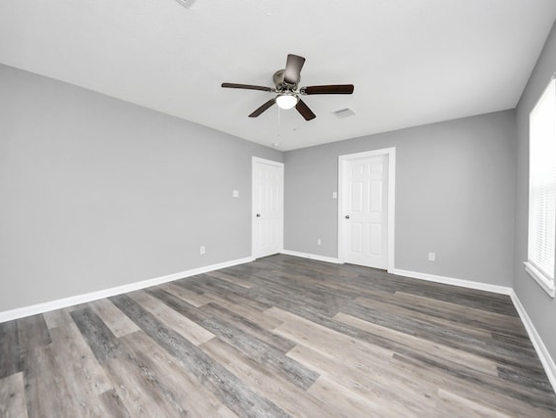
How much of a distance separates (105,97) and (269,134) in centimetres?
235

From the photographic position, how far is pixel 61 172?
2.56m

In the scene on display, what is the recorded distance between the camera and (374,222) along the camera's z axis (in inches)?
161

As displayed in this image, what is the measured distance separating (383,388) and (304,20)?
2541 mm

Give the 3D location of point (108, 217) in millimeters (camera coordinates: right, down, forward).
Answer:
(-2106, 109, 2878)

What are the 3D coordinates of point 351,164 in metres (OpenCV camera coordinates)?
(1.46, -0.87, 4.36)

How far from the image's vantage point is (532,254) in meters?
2.11

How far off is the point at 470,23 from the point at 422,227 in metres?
2.72

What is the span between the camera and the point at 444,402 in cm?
127

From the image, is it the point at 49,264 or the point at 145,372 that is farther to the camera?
the point at 49,264

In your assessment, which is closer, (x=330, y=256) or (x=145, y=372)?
(x=145, y=372)

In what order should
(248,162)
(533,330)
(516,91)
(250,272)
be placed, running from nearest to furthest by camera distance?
1. (533,330)
2. (516,91)
3. (250,272)
4. (248,162)

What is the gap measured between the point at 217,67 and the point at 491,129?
3.61m

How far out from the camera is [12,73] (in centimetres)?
230

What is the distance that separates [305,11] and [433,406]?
2597 millimetres

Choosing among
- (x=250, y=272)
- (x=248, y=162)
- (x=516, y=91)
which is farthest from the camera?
(x=248, y=162)

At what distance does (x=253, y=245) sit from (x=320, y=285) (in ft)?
6.17

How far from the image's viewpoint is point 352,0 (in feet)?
4.68

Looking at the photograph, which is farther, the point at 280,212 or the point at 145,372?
the point at 280,212

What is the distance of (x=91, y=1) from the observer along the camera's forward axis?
1536mm

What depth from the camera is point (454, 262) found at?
323cm

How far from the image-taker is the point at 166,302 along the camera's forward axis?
8.76 feet

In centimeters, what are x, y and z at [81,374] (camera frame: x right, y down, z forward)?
(-133, 113, 157)
